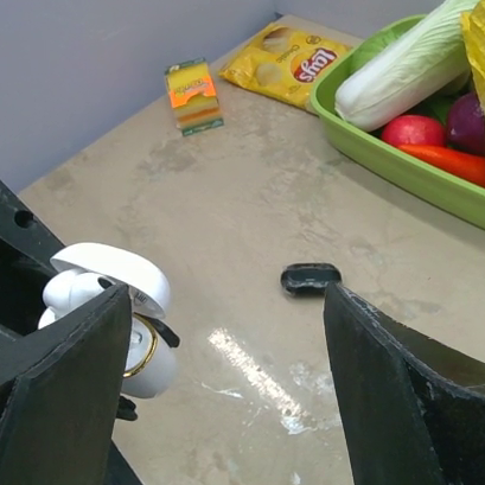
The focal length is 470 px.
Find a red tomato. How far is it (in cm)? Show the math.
Position in the image: (406, 129)
Opposite edges: (383, 131), (443, 129)
Apparent size = sqrt((443 - 383)^2 + (131 - 129)^2) = 60 px
Physical size: about 6.8 cm
Distance = focal length * physical size / apparent size = 470 * 6.8 / 60 = 53.3 cm
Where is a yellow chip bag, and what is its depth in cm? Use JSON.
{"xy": [280, 64], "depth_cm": 76.9}
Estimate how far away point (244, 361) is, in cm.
49.4
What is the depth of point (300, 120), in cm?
71.2
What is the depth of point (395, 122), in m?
0.560
